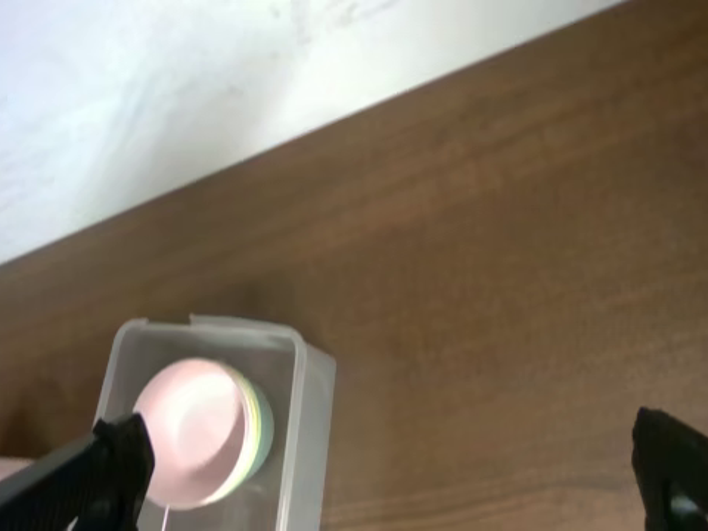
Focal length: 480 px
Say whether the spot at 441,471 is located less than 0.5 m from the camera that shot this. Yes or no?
Yes
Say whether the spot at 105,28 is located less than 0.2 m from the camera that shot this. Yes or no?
No
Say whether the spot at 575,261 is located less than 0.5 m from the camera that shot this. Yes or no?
Yes
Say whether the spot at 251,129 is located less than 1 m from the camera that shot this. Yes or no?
Yes
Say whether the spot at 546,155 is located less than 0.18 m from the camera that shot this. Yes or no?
No
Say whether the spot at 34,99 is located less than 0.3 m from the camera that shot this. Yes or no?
No
